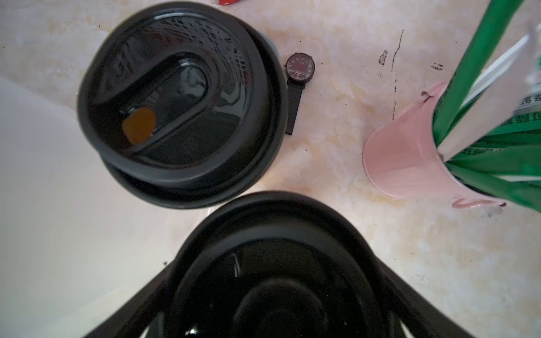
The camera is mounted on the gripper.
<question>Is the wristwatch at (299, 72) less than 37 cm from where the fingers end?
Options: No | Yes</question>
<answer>Yes</answer>
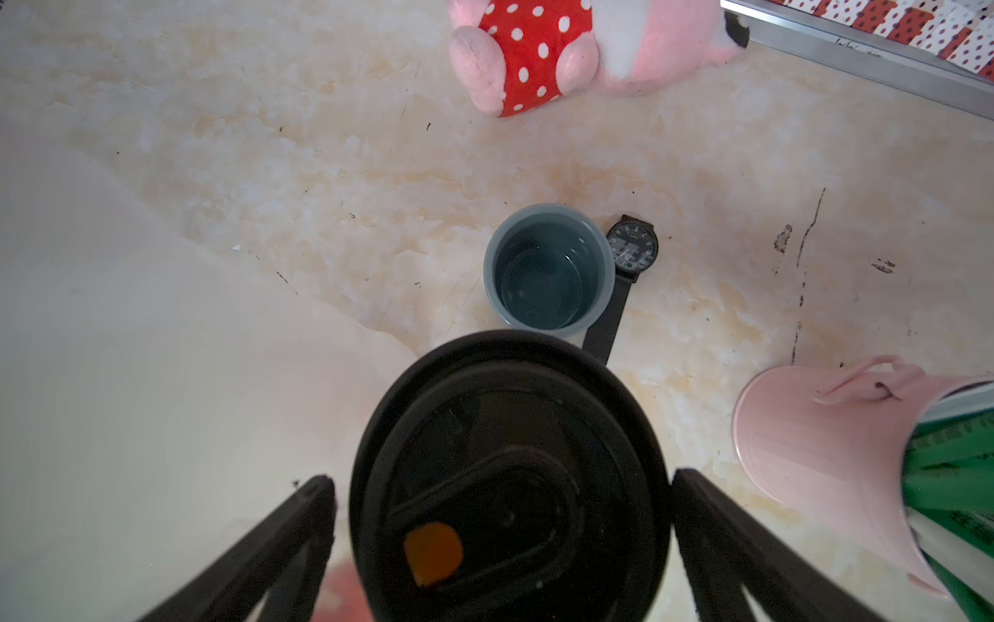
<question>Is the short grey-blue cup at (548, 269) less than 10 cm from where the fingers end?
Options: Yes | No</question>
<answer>No</answer>
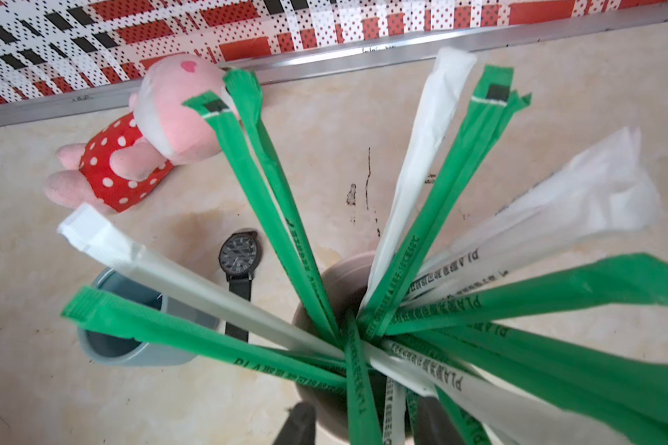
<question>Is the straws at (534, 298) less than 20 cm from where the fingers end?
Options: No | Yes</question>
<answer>Yes</answer>
